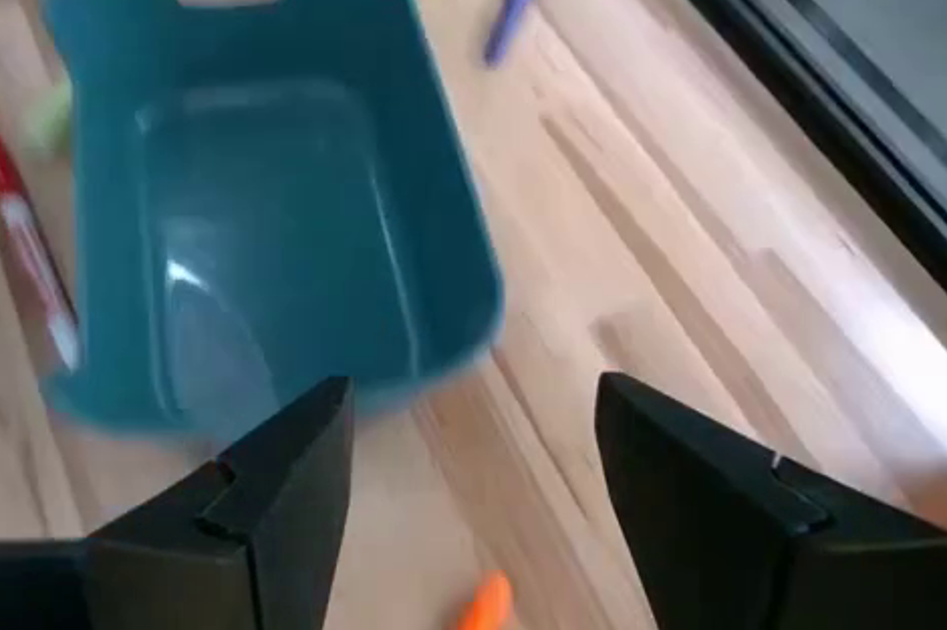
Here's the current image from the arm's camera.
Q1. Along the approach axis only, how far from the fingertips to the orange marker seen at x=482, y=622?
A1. 8.6 centimetres

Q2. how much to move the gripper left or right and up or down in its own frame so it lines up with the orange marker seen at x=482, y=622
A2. right: 1.1 centimetres, down: 14.5 centimetres

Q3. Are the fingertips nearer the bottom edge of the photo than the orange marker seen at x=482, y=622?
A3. no

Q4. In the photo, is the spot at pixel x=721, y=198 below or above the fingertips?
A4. above

